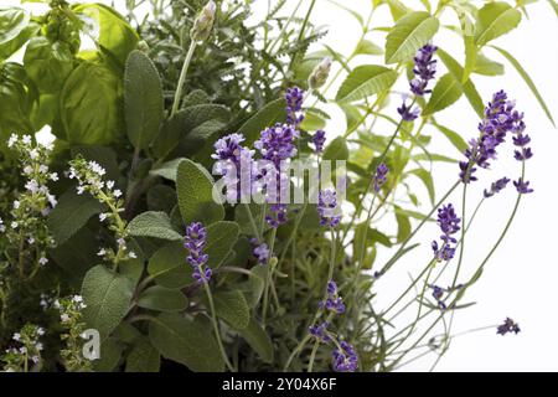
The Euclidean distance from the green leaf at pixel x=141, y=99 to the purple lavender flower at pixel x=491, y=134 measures 198 mm.
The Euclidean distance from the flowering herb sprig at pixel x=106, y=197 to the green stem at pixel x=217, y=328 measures 116 mm.
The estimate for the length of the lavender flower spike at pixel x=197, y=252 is 31 mm.
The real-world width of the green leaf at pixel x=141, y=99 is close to 21 mm.
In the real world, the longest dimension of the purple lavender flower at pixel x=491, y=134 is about 51 mm.
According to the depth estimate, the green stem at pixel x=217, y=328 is 752 mm from the camera.
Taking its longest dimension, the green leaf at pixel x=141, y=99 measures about 55 mm.
